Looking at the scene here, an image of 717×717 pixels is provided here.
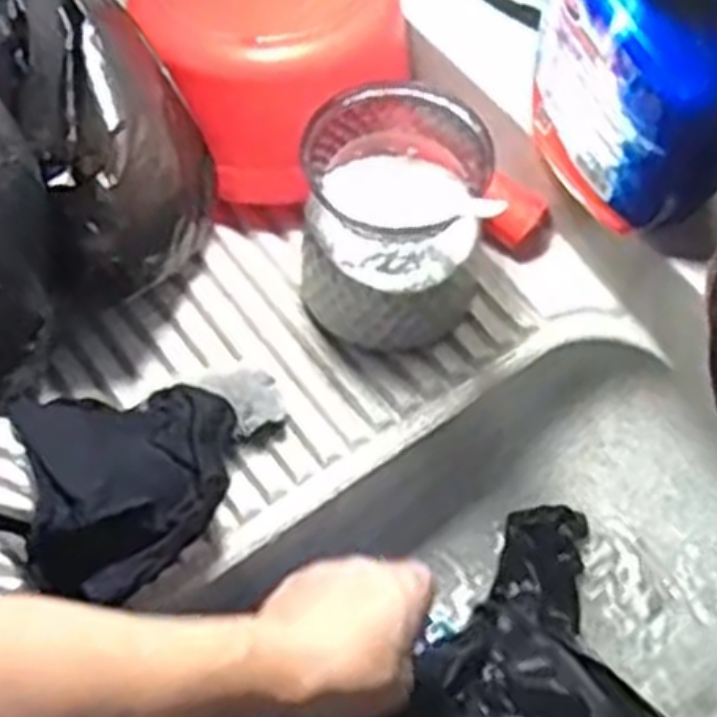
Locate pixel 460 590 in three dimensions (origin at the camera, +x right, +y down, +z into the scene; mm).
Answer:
(65, 146, 724)

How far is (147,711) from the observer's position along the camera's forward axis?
0.439m

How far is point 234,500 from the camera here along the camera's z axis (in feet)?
2.061

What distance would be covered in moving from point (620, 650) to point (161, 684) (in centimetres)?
36.5

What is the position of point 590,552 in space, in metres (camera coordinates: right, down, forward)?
(0.149, 0.124, 0.732)

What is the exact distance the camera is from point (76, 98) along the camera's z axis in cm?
58.1

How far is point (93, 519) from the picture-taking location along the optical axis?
53.2 cm

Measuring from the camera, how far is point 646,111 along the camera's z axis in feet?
1.851

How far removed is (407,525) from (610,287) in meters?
0.197

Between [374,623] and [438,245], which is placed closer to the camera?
[374,623]

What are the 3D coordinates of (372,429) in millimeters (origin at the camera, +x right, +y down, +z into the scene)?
(8, 40, 656)

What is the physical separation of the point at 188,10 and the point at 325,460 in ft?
0.908

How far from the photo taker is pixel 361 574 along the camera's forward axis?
0.559 metres

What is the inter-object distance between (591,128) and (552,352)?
149mm

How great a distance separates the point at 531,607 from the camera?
27.65 inches

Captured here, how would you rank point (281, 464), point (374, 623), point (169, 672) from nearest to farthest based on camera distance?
point (169, 672) → point (374, 623) → point (281, 464)

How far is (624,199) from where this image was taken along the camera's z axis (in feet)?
1.994

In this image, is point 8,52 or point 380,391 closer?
point 8,52

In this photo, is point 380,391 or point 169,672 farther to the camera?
point 380,391

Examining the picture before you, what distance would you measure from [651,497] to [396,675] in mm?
269

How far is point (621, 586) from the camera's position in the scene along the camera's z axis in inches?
28.50

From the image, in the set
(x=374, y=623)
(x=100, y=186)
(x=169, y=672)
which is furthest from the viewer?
(x=100, y=186)

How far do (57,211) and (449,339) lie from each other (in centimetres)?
23.9
